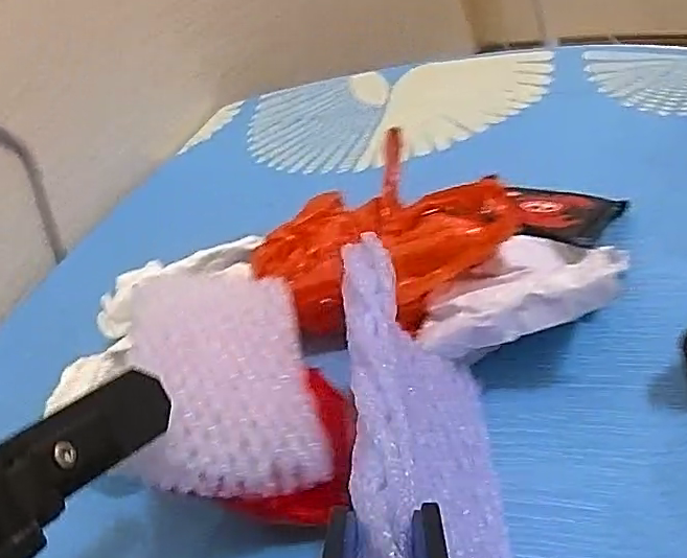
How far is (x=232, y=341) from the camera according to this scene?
0.675 ft

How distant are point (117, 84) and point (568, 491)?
497 millimetres

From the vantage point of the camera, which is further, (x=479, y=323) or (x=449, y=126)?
(x=449, y=126)

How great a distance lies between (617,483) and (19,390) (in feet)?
1.048

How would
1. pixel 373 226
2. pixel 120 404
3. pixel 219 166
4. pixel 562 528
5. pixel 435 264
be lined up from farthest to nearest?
pixel 219 166
pixel 373 226
pixel 435 264
pixel 562 528
pixel 120 404

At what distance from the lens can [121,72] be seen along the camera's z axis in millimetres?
532

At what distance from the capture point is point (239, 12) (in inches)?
27.03

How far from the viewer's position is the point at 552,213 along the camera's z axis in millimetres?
291

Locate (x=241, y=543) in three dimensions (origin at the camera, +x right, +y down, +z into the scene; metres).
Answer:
(-0.037, 0.092, 0.210)

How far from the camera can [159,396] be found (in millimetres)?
159

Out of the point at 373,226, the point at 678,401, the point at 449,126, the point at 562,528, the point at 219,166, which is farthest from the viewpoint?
the point at 219,166

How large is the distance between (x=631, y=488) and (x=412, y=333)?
0.102 meters

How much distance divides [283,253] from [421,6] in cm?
108.2

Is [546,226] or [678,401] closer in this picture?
[678,401]

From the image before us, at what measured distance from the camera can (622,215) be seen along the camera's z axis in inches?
11.55

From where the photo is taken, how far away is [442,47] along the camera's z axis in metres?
1.305

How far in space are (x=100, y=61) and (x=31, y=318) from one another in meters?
0.237

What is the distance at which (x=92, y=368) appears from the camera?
0.952ft

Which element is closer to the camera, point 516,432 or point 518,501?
point 518,501

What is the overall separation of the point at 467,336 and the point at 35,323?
0.304 m

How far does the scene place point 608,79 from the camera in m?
0.427

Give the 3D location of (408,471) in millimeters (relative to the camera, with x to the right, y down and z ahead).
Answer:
(14, 41, 131)

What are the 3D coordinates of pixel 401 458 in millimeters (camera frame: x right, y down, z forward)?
(12, 38, 133)
